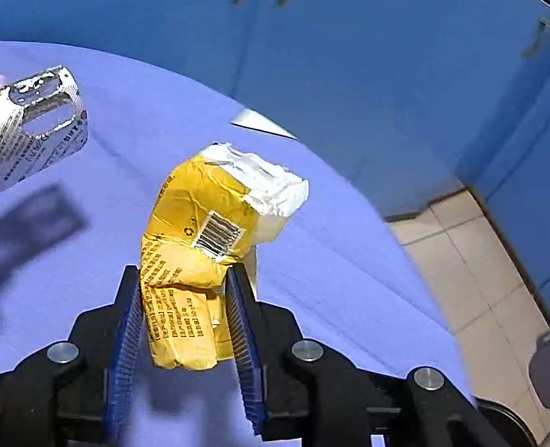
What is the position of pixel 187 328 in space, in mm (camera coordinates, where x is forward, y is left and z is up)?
(113, 24, -31)

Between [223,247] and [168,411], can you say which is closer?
[223,247]

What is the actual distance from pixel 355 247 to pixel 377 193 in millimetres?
810

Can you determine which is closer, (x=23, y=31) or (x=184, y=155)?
(x=184, y=155)

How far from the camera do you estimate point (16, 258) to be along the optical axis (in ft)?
0.561

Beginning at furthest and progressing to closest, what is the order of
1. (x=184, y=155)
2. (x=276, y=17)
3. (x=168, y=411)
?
(x=276, y=17) → (x=184, y=155) → (x=168, y=411)

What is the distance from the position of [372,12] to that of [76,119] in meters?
0.513

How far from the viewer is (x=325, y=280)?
0.228 metres

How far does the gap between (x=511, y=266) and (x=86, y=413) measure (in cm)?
151.3

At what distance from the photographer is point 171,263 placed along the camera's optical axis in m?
0.122

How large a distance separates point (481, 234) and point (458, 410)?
1.438 m

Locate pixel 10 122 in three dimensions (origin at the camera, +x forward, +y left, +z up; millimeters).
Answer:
(127, 100, 37)

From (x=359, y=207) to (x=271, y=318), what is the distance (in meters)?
0.189

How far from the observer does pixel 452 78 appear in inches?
29.74

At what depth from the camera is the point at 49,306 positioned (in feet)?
0.540

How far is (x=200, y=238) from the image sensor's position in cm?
12.7

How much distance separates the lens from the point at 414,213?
1246 millimetres

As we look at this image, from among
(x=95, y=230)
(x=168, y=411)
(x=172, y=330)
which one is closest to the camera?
(x=172, y=330)

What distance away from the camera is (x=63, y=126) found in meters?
0.150

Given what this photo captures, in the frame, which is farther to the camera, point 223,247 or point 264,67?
point 264,67

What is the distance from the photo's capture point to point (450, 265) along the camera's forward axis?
3.852 ft

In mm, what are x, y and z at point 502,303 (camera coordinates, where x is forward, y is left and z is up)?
(1161, -755, -275)
